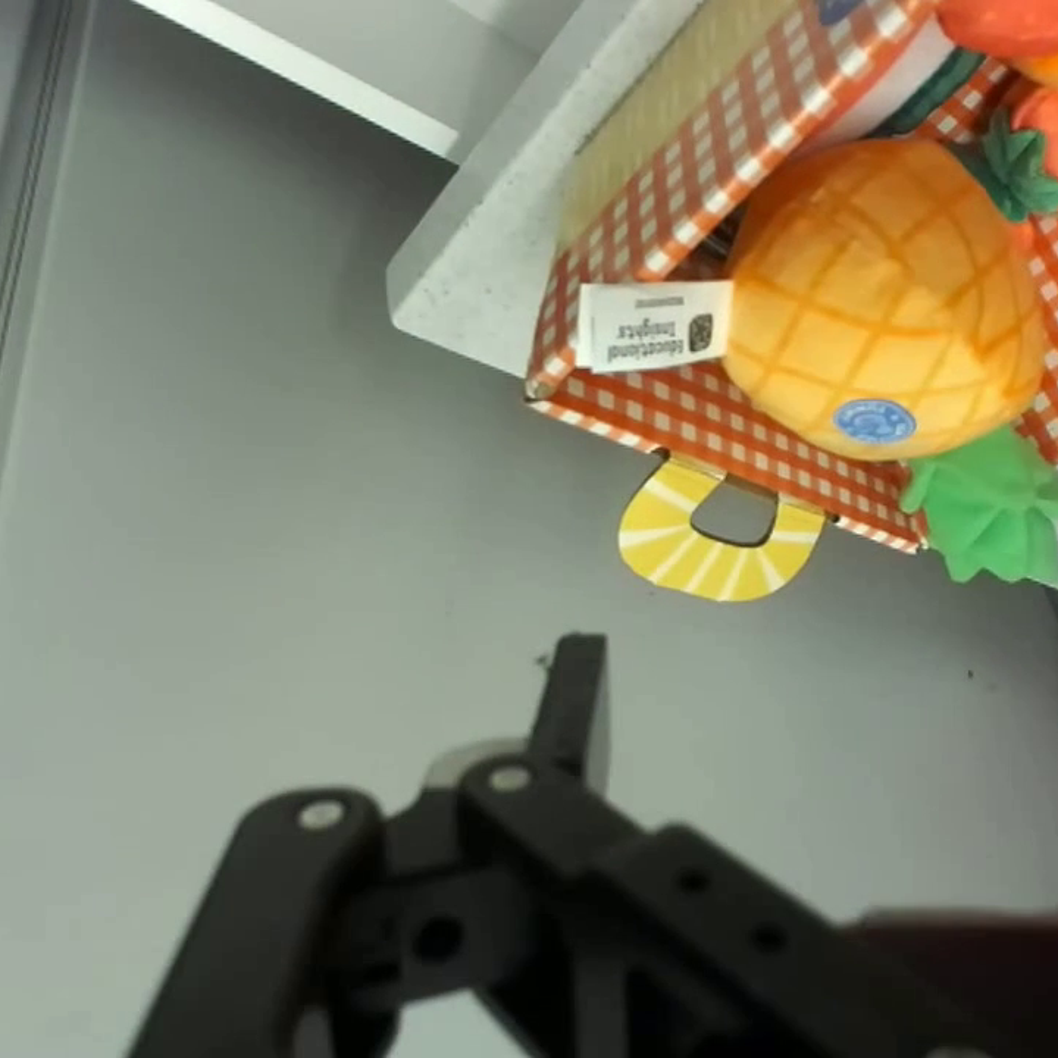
Input: Is the paper seen at (651, 325)'s width under 4.2 cm? Reply YES or NO.
Output: YES
